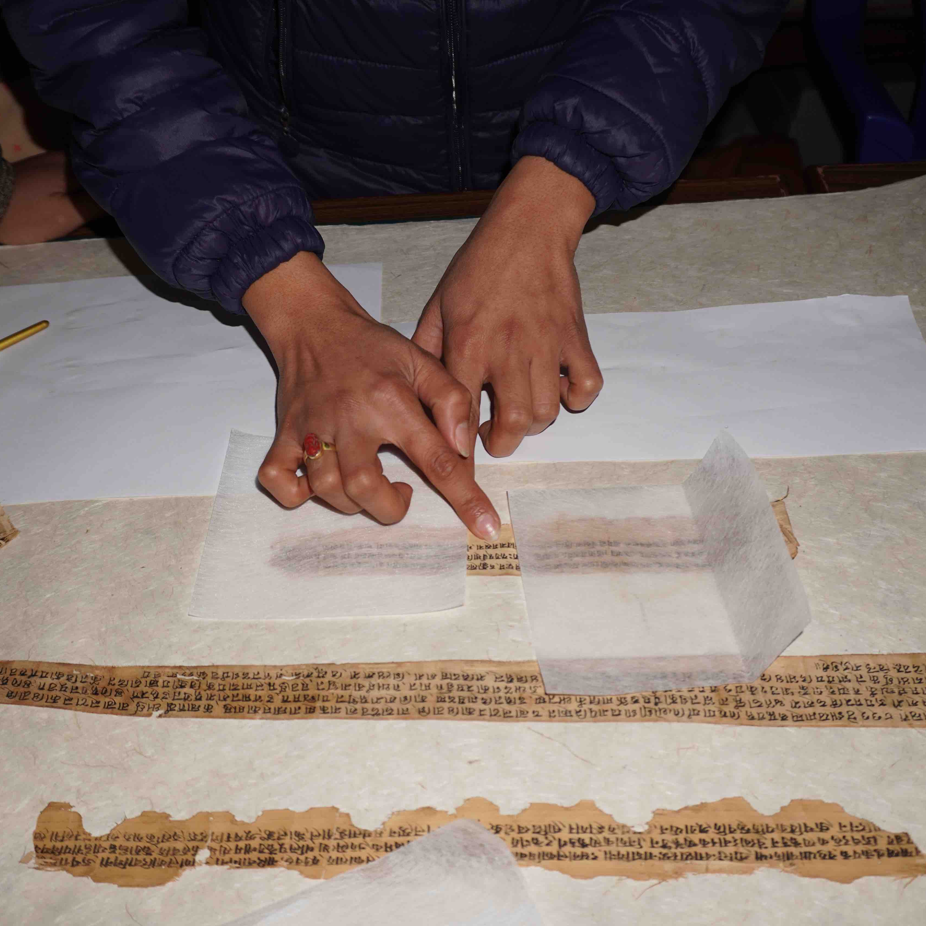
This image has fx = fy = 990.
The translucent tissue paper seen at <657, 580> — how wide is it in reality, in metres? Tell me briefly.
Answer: Around 0.128 metres across.
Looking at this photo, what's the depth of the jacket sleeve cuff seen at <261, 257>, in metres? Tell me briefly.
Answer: I'd estimate 0.562 metres.
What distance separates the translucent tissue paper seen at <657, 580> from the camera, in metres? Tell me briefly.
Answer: It's about 0.466 metres away.
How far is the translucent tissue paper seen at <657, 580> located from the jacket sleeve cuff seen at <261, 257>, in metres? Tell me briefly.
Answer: approx 0.286 metres
